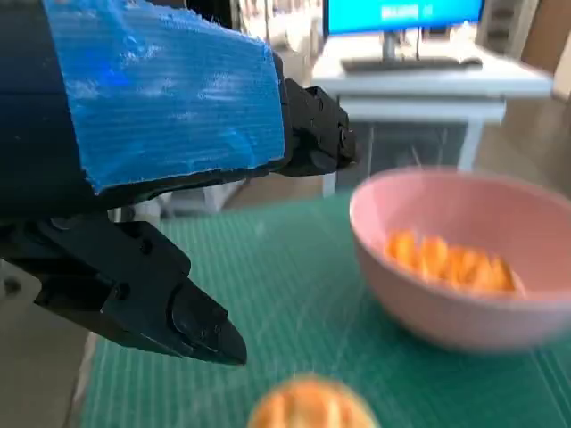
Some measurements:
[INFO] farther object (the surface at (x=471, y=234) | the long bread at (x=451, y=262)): The surface at (x=471, y=234).
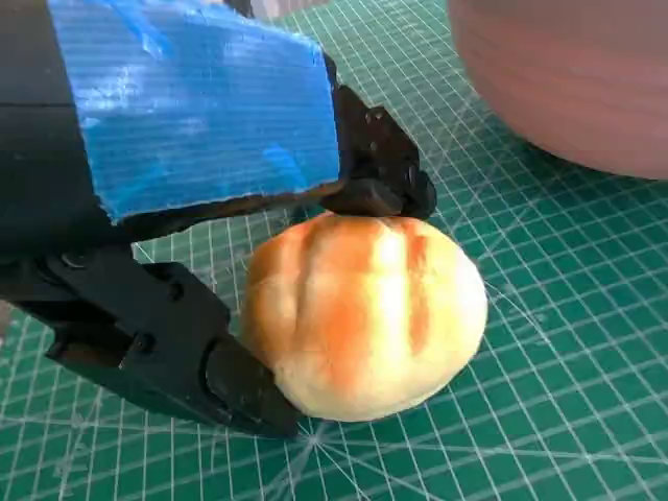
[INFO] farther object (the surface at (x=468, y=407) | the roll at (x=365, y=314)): The surface at (x=468, y=407).
